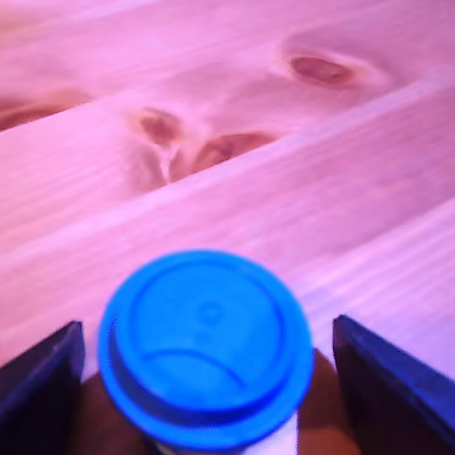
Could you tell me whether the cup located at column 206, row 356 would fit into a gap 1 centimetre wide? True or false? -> false
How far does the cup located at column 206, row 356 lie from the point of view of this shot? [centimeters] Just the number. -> 9.3
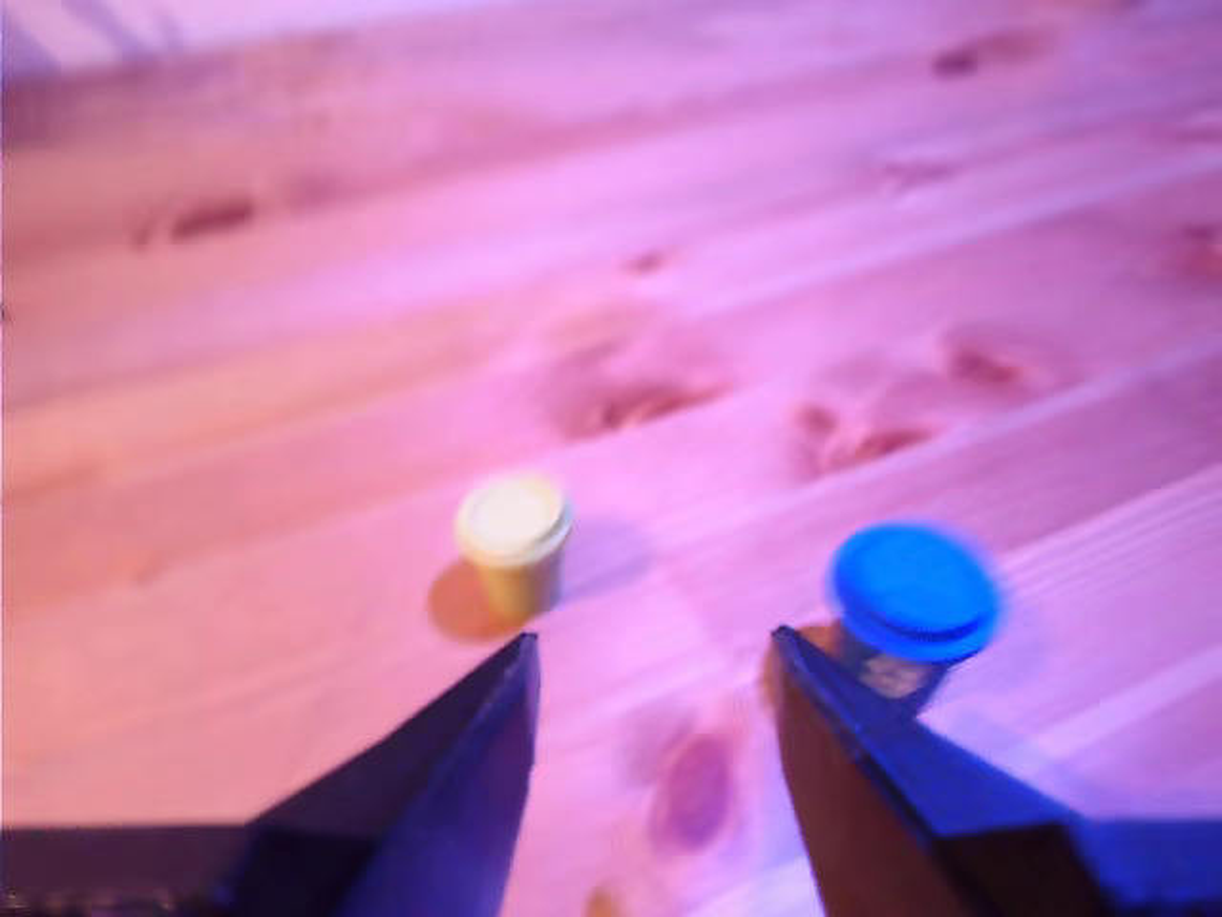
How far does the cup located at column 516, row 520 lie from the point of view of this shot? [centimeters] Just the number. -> 21.7
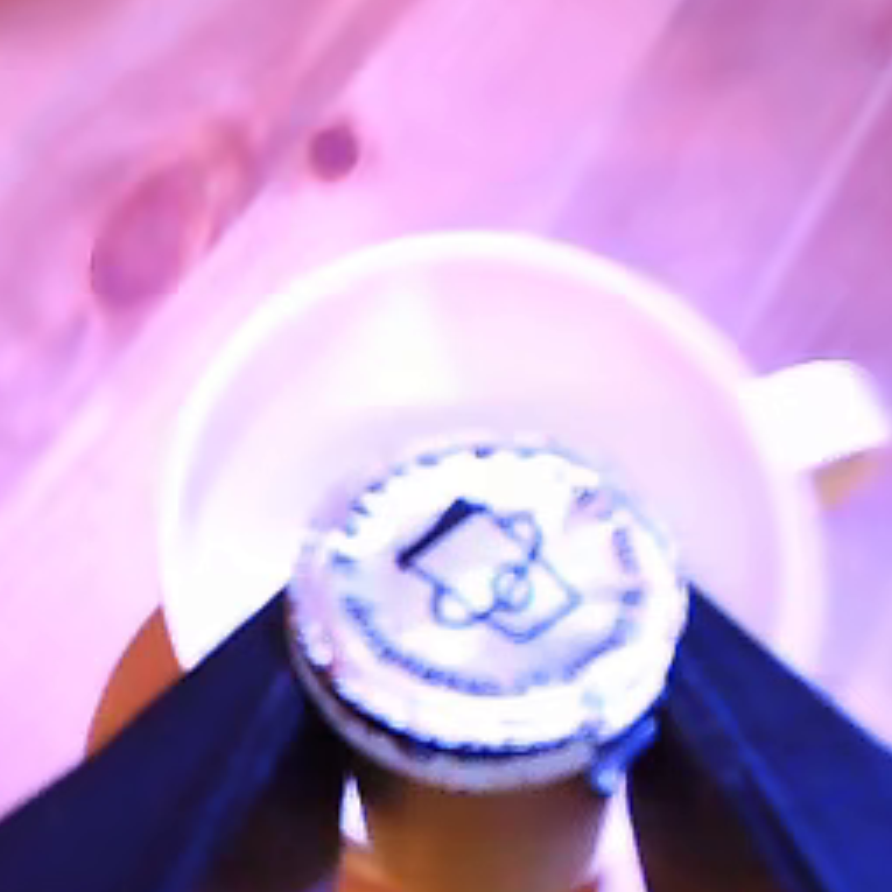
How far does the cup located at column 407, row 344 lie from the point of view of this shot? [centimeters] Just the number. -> 23.1
